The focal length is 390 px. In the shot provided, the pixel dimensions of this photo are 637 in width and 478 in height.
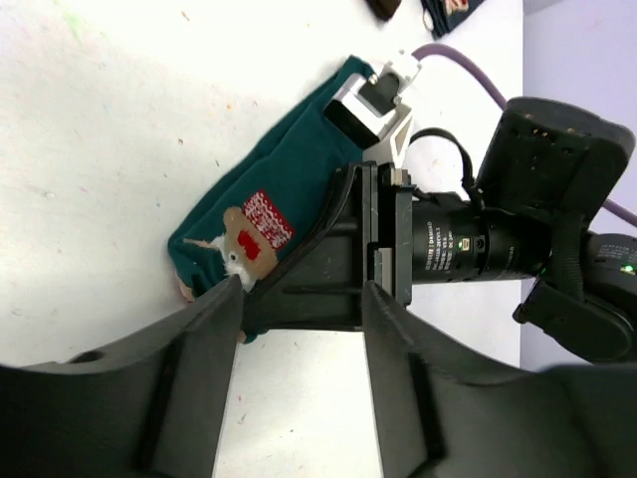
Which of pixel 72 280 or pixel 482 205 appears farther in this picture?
pixel 482 205

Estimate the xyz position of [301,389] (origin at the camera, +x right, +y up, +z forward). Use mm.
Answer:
(-12, -112, 293)

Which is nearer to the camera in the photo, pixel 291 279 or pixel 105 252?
pixel 105 252

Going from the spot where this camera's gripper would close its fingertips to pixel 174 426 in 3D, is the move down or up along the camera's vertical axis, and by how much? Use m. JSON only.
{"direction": "down", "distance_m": 0.022}

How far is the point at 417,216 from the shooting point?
0.239m

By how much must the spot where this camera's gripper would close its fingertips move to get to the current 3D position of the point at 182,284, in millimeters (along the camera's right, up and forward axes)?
(-69, -6, 67)

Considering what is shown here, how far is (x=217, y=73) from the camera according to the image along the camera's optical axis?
24.5cm

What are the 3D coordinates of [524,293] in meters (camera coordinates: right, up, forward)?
(0.343, -0.086, 0.641)

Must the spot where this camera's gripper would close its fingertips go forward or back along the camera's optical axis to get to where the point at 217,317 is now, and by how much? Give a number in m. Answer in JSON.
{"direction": "back", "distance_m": 0.036}

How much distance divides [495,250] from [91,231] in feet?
0.763

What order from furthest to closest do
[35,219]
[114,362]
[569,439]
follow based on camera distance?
1. [35,219]
2. [114,362]
3. [569,439]

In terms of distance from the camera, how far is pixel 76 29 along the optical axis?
18.9 cm

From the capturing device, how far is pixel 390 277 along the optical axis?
228 mm

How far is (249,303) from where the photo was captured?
236mm

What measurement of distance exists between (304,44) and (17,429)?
1.016 feet

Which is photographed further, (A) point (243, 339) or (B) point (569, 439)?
(A) point (243, 339)

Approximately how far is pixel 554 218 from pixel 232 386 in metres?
0.222

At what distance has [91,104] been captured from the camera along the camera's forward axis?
0.636 feet

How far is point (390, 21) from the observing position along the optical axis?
1.261 ft

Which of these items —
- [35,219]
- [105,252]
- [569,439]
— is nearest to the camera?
[569,439]

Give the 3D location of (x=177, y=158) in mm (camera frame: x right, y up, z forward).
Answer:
(-81, 48, 226)

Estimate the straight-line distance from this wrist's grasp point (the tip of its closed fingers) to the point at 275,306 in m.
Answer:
0.094

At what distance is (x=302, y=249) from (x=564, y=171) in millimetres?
152

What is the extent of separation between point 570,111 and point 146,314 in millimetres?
261

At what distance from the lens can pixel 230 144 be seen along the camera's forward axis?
0.251m

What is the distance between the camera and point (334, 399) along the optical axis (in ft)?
1.047

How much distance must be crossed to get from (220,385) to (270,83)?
222 mm
